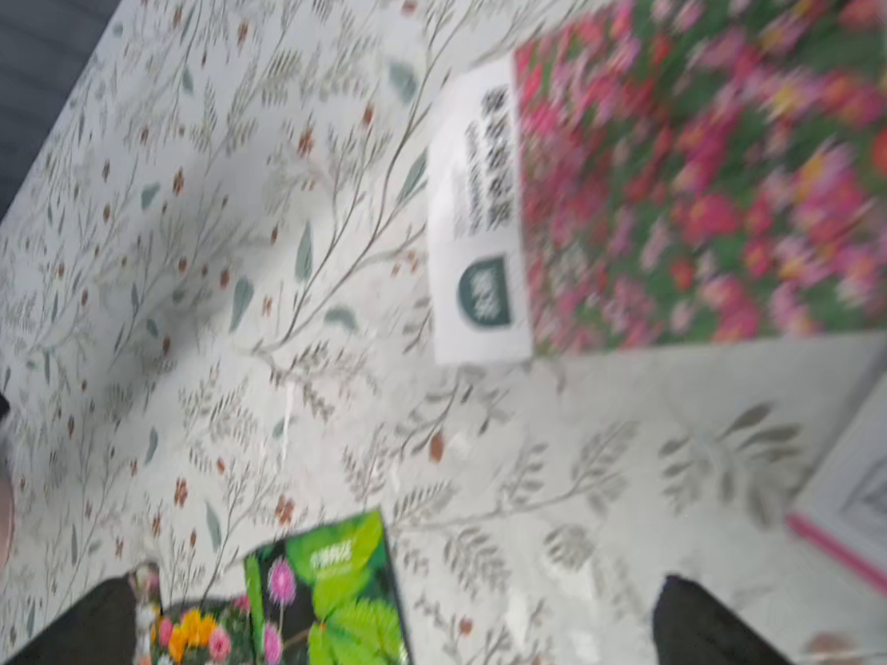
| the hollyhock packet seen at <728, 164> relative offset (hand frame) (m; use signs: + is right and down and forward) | [0.10, -0.05, 0.10] |
